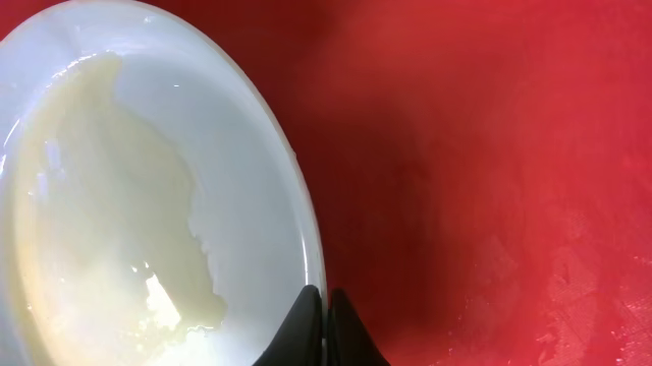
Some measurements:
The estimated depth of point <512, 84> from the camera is 9cm.
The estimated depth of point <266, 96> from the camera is 12cm.
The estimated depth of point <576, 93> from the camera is 9cm.
